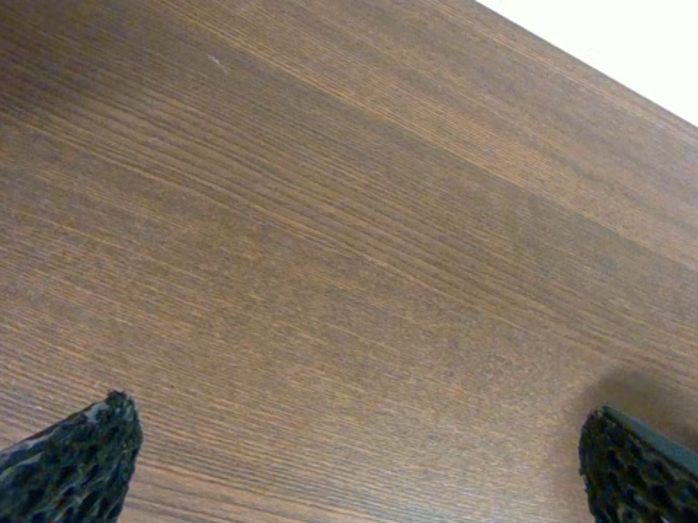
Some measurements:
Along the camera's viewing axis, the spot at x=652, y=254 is 14.6 inches out.
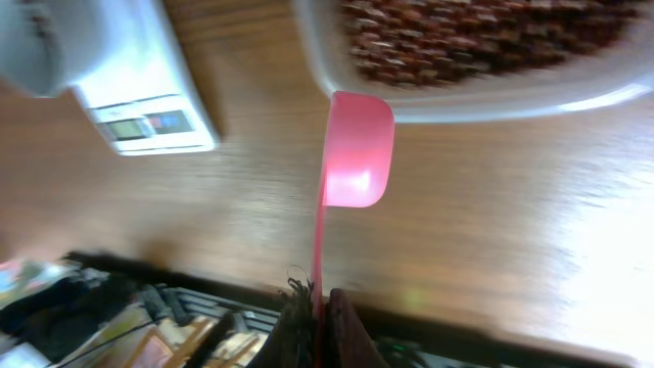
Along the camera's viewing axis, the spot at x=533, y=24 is 6.2 inches out.
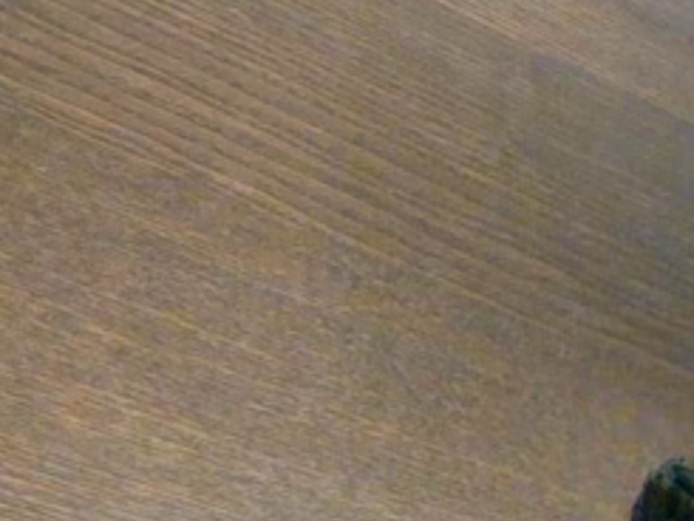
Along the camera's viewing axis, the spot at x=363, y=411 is 12.0 inches out.
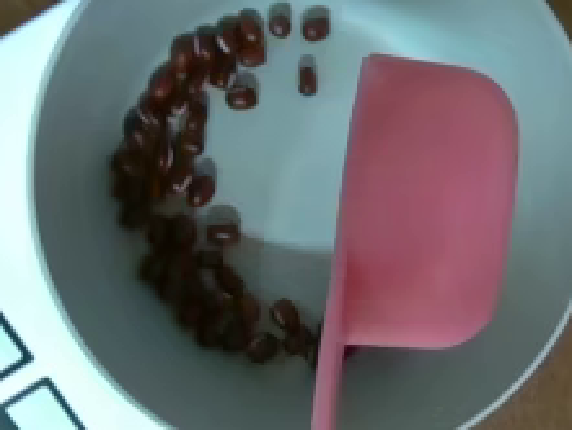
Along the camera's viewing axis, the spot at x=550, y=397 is 10.6 inches out.
